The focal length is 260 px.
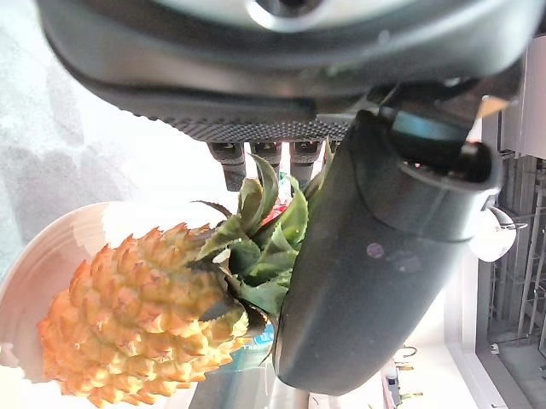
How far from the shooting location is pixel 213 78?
48 millimetres

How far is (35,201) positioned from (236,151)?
605 millimetres

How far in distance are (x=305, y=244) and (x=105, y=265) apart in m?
0.10

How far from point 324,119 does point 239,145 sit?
55 millimetres

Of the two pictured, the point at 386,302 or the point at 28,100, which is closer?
the point at 386,302

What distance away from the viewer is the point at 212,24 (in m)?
0.04

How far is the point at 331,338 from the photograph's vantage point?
0.255 feet

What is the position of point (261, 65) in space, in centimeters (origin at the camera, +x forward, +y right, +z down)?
(4.6, -0.4, -2.7)

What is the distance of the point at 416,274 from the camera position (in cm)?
5.8

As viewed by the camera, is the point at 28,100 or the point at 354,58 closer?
the point at 354,58

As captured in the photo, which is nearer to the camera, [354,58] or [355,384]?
[354,58]

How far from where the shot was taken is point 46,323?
13.3 cm

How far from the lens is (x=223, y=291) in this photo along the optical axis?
11.0 centimetres

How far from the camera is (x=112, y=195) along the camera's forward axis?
0.67 m

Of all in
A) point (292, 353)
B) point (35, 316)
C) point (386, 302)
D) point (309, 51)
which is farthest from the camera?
point (35, 316)

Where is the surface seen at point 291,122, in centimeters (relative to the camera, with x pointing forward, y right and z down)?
(6.7, 0.2, -2.5)

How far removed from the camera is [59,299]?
0.13 metres

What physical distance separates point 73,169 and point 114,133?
176 millimetres

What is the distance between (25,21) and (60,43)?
2.697 feet

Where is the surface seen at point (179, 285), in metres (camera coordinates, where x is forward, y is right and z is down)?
(0.109, -0.044, 0.028)

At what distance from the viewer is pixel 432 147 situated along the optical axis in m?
0.05

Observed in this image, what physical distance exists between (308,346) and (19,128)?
703 millimetres

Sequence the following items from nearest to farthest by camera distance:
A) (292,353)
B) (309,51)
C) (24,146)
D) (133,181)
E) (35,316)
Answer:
(309,51) → (292,353) → (35,316) → (24,146) → (133,181)
